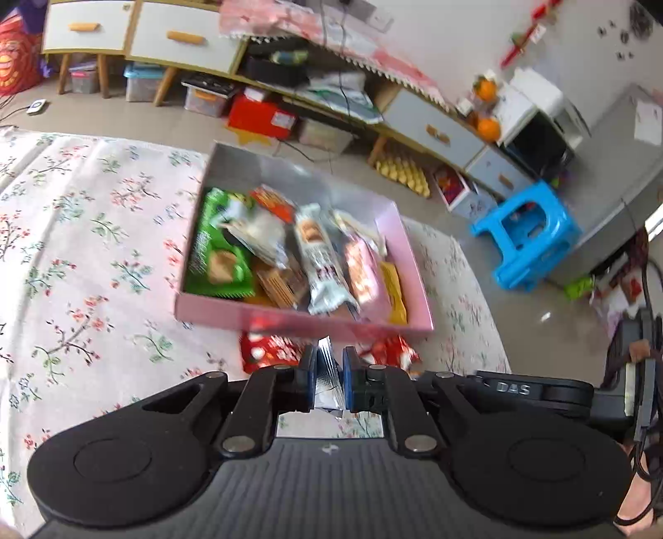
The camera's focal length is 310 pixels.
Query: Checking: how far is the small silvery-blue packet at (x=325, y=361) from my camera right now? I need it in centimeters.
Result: 14.1 centimeters from the camera.
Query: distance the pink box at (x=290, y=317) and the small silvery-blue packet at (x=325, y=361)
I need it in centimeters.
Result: About 9.8 centimeters, straight-line.
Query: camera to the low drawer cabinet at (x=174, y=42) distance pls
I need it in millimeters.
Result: 622 millimeters.
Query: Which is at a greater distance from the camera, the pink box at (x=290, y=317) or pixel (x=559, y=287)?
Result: I'd go with pixel (x=559, y=287).
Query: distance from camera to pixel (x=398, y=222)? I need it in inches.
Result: 15.2 inches from the camera.
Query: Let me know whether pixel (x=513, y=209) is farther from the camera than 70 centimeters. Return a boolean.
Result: true
